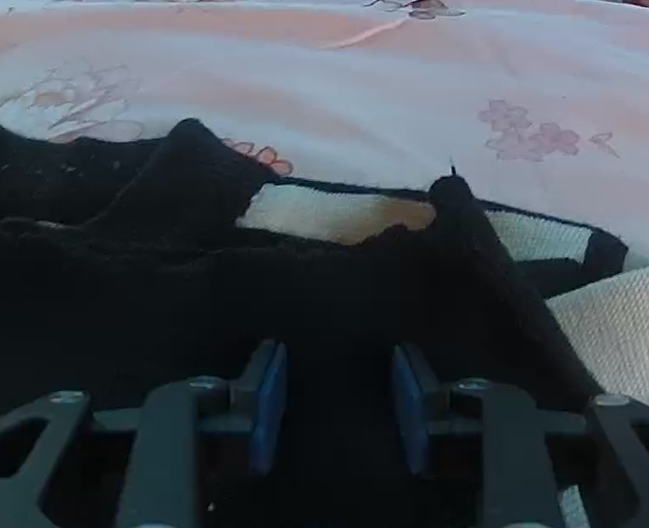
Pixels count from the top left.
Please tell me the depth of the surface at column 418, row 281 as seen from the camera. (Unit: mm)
156 mm

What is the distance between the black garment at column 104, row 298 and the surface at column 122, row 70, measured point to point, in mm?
159 mm

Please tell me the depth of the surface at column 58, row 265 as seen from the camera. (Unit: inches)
7.1 in

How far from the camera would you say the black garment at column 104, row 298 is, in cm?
16.5 cm

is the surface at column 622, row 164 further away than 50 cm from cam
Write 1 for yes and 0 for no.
0

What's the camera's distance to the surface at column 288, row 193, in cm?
20.8 cm

